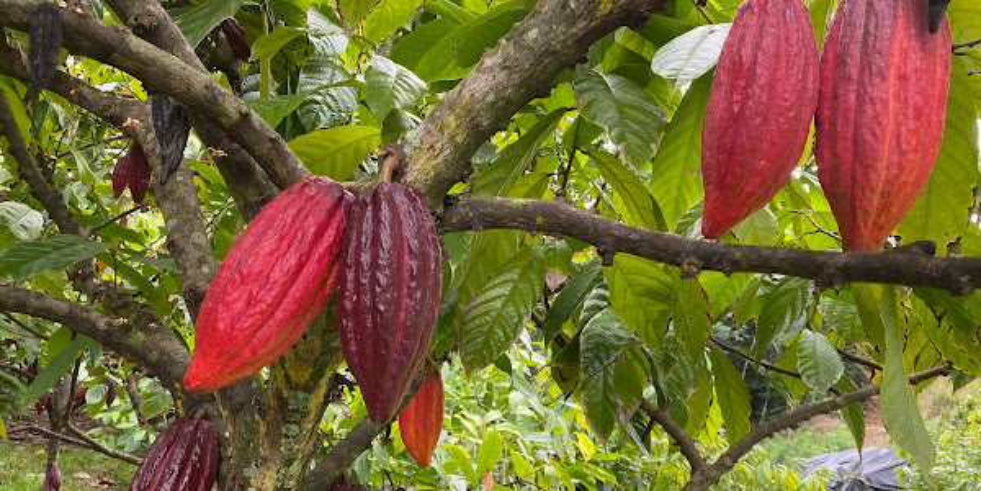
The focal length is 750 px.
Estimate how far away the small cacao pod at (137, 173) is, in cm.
150.0
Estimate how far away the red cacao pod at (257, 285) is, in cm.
62.2
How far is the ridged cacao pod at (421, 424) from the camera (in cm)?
138.0
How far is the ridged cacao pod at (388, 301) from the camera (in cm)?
60.6
